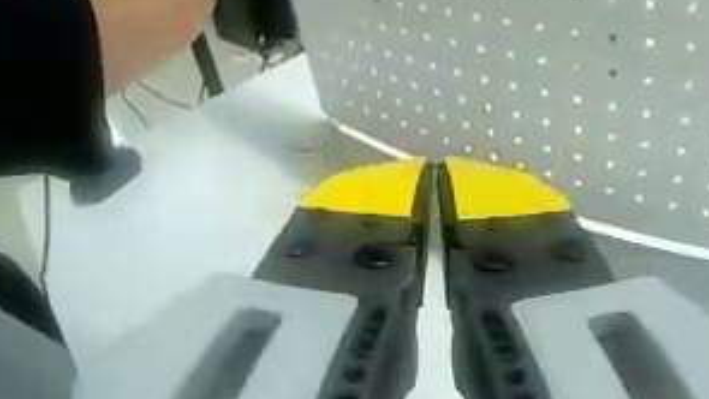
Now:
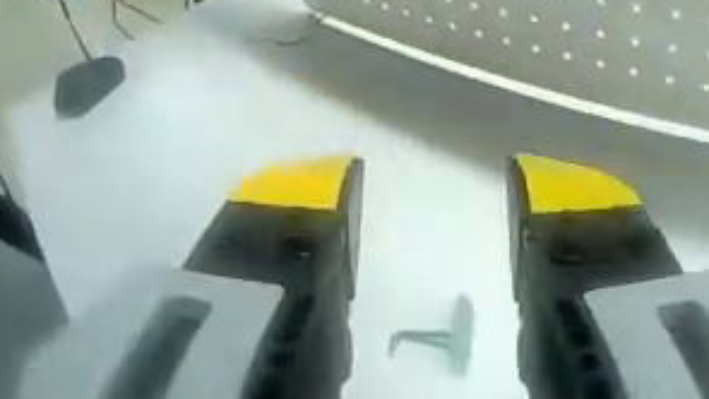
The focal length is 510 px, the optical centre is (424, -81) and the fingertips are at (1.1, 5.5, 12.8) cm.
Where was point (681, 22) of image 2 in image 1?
[690, 127]
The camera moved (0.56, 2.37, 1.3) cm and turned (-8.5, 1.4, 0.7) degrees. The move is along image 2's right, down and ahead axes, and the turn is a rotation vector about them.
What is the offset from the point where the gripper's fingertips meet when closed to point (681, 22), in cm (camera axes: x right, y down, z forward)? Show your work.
Same point in image 1: (690, 127)
Lens distortion: too large to triangulate
Depth ≈ 27.4 cm
Right of the camera ≈ 15.4 cm
Down from the camera ≈ 6.2 cm
Offset = (right, down, depth) − fingertips = (15.4, 6.2, 27.4) − (1.1, 5.5, 12.8) = (14.3, 0.7, 14.6) cm
Would closing now pinch that exact spot? no
